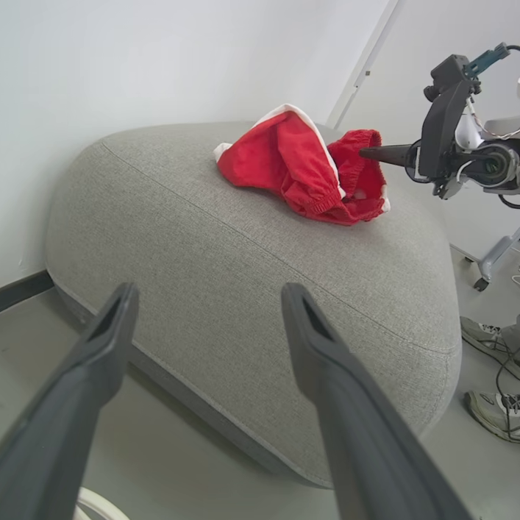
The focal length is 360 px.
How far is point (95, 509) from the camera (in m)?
0.30
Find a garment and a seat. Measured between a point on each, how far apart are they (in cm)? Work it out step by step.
Garment: pixel (296, 166), depth ≈ 39.8 cm
Seat: pixel (215, 243), depth ≈ 40.4 cm
Difference in the image plane ≈ 12.5 cm
Depth difference = 40.4 − 39.8 = 0.6 cm
Total distance = √(difference in the image plane² + depth difference²) = √(12.5² + 0.6²) = 12.5 cm
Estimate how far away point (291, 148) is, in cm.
40.1
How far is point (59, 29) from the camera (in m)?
0.40
